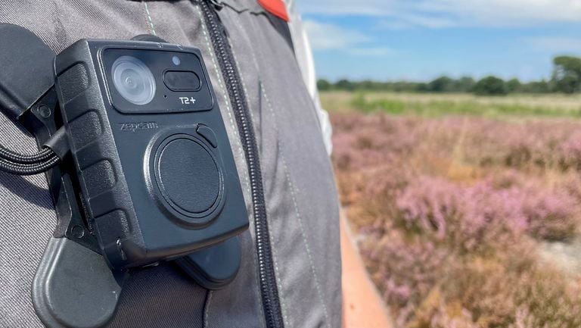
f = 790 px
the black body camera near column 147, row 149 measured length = 0.078 metres.
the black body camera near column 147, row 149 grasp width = 0.053 metres.
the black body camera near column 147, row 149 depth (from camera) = 0.269 metres.
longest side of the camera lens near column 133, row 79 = 0.019 metres.
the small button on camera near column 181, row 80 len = 0.014 metres.
